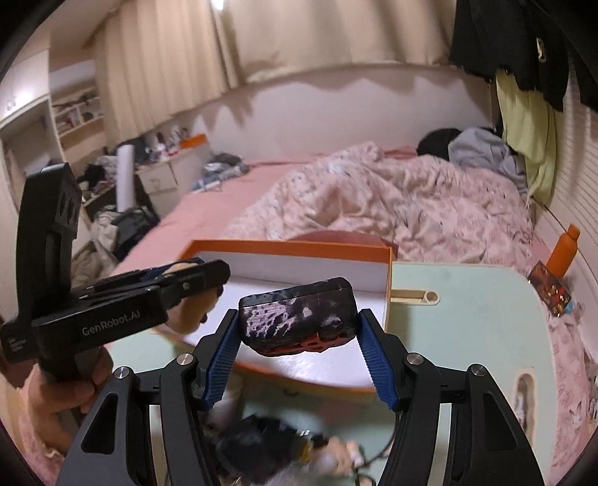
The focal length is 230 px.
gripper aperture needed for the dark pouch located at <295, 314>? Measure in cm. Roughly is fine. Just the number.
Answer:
3
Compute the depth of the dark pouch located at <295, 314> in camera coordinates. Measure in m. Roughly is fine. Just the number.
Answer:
0.10
